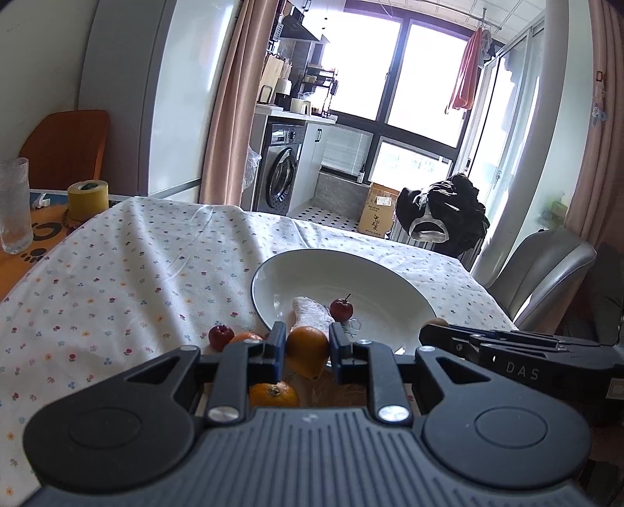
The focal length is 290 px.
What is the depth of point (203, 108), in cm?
97.5
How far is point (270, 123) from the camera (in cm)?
151.6
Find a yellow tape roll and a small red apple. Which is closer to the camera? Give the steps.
Yellow tape roll: at (87, 197), depth ≈ 36.7 cm
Small red apple: at (341, 309), depth ≈ 30.7 cm
Compare the depths: 30.7 < 36.7
Answer: small red apple
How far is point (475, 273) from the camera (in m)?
1.255
